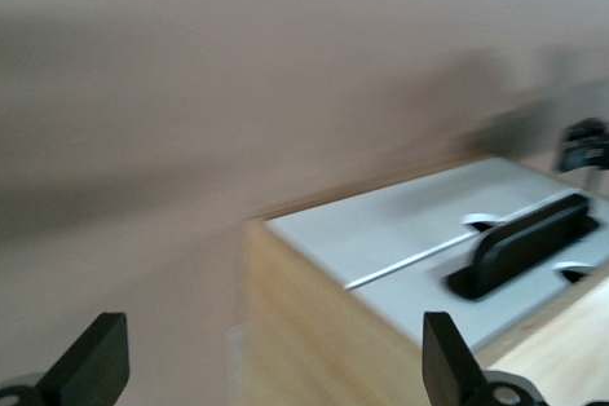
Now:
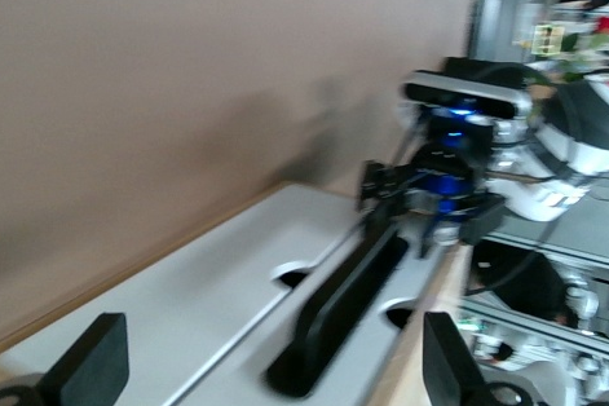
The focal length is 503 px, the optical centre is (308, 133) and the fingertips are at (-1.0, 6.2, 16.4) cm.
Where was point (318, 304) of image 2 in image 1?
[496, 239]
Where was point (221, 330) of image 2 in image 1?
[417, 245]
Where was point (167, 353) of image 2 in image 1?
[374, 248]
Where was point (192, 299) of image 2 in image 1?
[397, 221]
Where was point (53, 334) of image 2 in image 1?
[300, 218]
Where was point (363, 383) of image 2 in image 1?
[526, 307]
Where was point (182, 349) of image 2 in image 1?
[386, 249]
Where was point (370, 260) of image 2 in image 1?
[554, 220]
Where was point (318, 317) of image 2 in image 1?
[494, 248]
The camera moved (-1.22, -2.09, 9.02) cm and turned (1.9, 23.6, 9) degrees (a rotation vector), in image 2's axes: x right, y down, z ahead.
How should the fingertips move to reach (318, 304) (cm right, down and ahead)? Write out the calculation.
Same point in image 1: (496, 239)
Lens distortion: small
Corrected for the turn = (496, 239) rotated by (-1.9, -23.6, -9) degrees = (296, 236)
Shift in y = 236 - 304 = -68 px
Pixels from centre = 236 - 133 = 103 px
Depth = (focal length * move down - pixels from centre * move ahead) / shift = (503 * (-2.09) - 103 * 9.02) / (-68) = (-1051.27 - 929.06) / (-68) = -1980.33 / (-68) = 29.1 cm
Right of the camera = (x - centre x) * depth / focal length = (318 - 308) * 29.1 / 503 = 0.6 cm
Down from the camera = (y - centre y) * depth / focal length = (304 - 133) * 29.1 / 503 = 9.9 cm
From the fingertips = (right, down, depth) - fingertips = (0.6, 9.9, 29.1) - (-1.0, 6.2, 16.4) = (1.6, 3.7, 12.7) cm
If I closed now, would that point be between the fingertips? no
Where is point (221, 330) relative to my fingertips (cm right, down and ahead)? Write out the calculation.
Same point in image 1: (417, 245)
Lens distortion: small
Corrected for the turn = (417, 245) rotated by (-1.9, -23.6, -9) degrees = (225, 260)
Shift in y = 260 - 330 = -70 px
Pixels from centre = 260 - 133 = 127 px
Depth = (focal length * move down - pixels from centre * move ahead) / shift = (503 * (-2.09) - 127 * 9.02) / (-70) = (-1051.27 - 1145.54) / (-70) = -2196.81 / (-70) = 31.4 cm
Right of the camera = (x - centre x) * depth / focal length = (221 - 308) * 31.4 / 503 = -5.4 cm
Down from the camera = (y - centre y) * depth / focal length = (330 - 133) * 31.4 / 503 = 12.3 cm
From the fingertips = (right, down, depth) - fingertips = (-5.4, 12.3, 31.4) - (-1.0, 6.2, 16.4) = (-4.4, 6.1, 15.0) cm
If I closed now, would that point be between the fingertips? no
